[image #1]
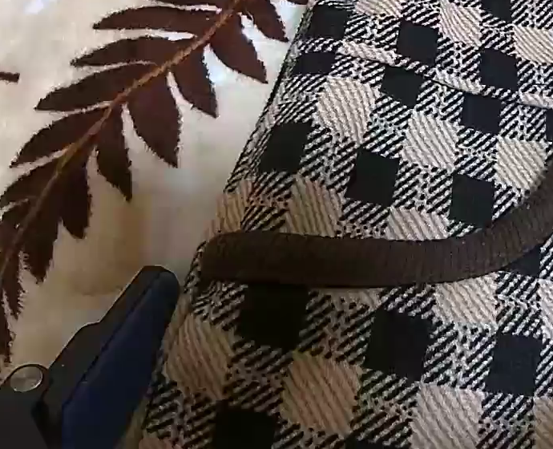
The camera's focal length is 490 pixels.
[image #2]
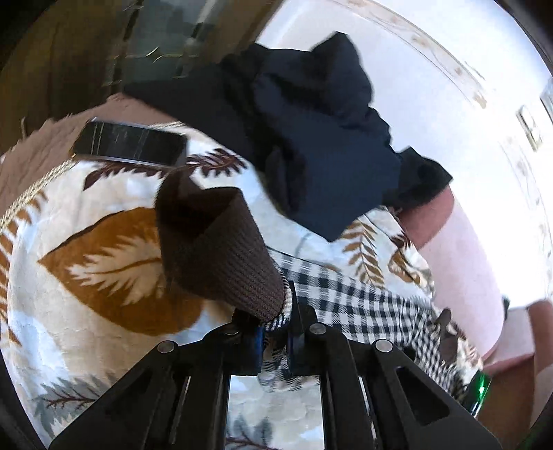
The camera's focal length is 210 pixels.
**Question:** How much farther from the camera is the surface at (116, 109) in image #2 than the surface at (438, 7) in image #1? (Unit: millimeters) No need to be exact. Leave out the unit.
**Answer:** 91

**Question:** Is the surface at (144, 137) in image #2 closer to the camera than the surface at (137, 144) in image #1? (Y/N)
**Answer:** N.

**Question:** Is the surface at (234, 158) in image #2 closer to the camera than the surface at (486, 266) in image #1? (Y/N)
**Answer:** N.

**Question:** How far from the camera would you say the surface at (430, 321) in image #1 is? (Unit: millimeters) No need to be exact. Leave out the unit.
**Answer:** 98

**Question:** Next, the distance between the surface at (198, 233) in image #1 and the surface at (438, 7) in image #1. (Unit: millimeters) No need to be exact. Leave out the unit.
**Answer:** 95

